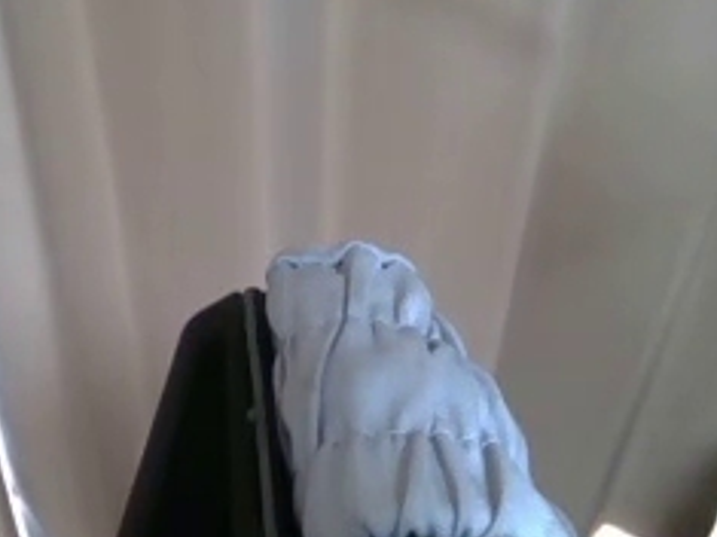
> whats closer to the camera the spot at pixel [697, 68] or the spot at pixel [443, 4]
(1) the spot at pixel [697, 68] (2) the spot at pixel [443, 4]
(2)
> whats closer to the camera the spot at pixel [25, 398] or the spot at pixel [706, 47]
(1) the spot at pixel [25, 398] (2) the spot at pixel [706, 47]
(1)
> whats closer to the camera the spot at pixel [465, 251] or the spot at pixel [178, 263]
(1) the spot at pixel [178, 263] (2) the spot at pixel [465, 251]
(1)
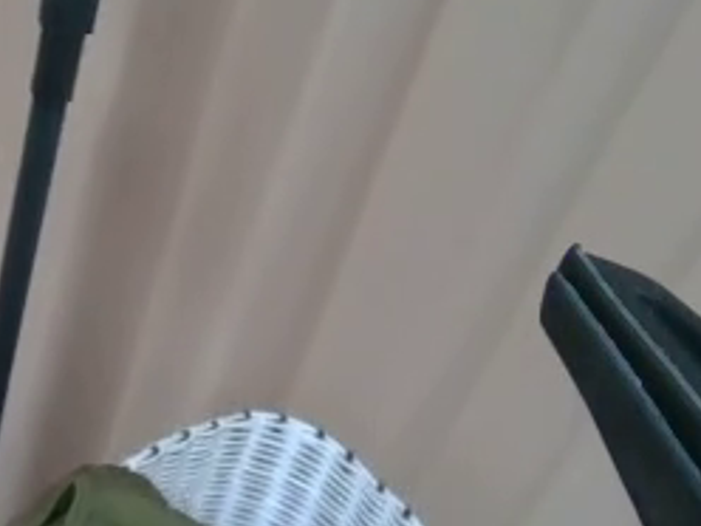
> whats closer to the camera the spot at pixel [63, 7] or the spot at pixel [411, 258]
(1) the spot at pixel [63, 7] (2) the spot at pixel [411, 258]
(1)
